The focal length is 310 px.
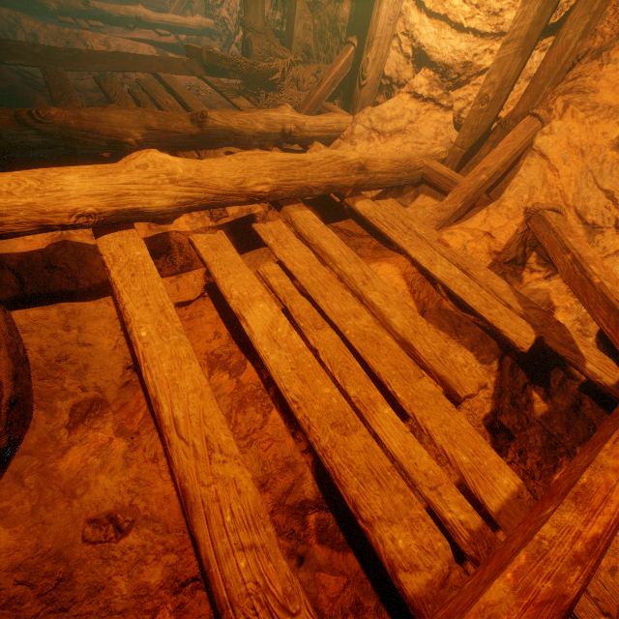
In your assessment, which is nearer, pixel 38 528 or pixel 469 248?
pixel 38 528

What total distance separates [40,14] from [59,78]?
4274mm

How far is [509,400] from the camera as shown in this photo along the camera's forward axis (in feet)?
7.03

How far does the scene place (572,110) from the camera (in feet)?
8.34

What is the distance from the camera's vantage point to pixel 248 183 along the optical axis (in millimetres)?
2312

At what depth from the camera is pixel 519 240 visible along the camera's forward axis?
2.64 m

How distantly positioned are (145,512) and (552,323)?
277 centimetres

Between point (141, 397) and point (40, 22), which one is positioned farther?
point (40, 22)

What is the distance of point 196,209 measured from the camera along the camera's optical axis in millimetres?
2240

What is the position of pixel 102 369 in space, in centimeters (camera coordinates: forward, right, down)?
(215, -144, 42)

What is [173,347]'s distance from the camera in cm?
150

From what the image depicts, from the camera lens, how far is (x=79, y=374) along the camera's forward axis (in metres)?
2.10

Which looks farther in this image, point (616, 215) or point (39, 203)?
point (616, 215)

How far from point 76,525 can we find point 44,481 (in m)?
0.33

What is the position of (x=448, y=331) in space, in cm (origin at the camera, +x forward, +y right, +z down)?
(237, 106, 17)

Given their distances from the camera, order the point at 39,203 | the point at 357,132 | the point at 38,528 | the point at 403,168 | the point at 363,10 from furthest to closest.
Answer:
1. the point at 363,10
2. the point at 357,132
3. the point at 403,168
4. the point at 39,203
5. the point at 38,528

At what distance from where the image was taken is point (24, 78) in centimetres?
434

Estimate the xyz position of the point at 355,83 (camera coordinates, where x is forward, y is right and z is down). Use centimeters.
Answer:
(418, 62, -305)

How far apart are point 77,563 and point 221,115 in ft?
11.2

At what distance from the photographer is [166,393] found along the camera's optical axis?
1346 mm

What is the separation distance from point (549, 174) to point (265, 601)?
3415 mm

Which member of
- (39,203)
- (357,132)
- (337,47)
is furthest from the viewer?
(337,47)

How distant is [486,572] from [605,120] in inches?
131
